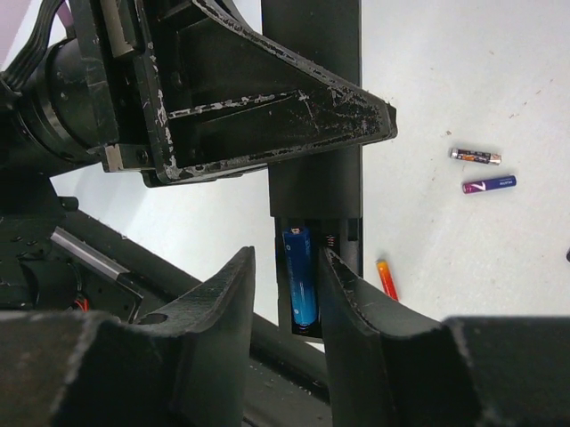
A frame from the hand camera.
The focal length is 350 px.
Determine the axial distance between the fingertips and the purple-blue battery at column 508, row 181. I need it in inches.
5.5 inches
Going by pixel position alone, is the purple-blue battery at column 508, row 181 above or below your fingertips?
above
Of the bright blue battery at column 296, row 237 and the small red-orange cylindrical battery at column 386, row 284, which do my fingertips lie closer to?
the bright blue battery
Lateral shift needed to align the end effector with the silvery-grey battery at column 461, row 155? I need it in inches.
right 6.5 inches
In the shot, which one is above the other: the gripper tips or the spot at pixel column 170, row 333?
the gripper tips
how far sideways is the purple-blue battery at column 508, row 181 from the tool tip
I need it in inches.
right 7.9 inches
